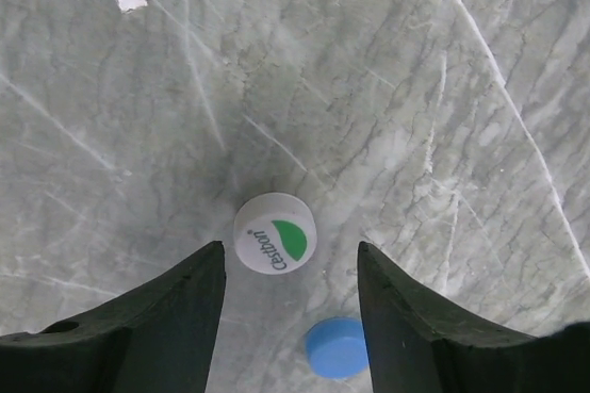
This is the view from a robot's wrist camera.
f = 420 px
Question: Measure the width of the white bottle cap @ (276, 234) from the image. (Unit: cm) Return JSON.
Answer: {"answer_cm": 3.1}

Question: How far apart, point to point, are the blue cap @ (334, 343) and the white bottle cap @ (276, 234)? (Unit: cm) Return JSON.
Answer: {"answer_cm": 7.4}

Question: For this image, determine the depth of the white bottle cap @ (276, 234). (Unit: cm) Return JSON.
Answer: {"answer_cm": 15.6}

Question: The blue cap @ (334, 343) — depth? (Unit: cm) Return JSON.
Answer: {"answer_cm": 19.9}

